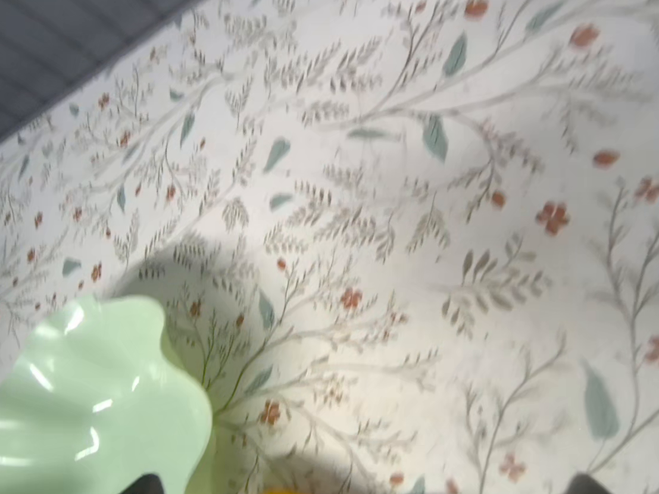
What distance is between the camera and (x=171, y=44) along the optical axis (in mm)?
447

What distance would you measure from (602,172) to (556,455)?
13.9 centimetres

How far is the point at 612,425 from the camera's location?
17.2 cm

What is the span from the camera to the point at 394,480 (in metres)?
0.217

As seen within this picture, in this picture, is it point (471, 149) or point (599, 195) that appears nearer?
point (599, 195)

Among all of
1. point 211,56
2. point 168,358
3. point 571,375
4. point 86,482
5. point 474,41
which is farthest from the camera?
point 211,56

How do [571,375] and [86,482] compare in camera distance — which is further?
[86,482]

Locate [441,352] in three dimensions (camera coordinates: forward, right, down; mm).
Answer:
(222, 64, 57)

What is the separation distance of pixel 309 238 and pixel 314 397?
0.102 meters

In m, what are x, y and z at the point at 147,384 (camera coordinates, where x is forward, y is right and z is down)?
(0.318, -0.137, 0.100)

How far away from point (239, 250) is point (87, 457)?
7.60 inches

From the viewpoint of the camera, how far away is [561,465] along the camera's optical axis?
0.178m

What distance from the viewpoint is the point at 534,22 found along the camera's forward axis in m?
0.246

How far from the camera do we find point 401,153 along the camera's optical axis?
0.270m

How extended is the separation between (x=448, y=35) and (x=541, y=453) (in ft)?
0.821

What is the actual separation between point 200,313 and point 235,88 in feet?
0.621

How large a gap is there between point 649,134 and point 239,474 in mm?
308

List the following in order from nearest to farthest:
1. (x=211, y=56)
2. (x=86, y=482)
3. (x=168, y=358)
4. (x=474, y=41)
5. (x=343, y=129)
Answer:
1. (x=168, y=358)
2. (x=474, y=41)
3. (x=343, y=129)
4. (x=86, y=482)
5. (x=211, y=56)

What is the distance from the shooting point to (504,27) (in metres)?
0.256

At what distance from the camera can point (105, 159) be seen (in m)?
0.452

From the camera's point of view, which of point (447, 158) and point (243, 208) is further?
point (243, 208)

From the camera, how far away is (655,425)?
16.4 centimetres

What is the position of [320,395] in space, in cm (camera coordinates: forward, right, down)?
(25.4, -0.5, 8.9)
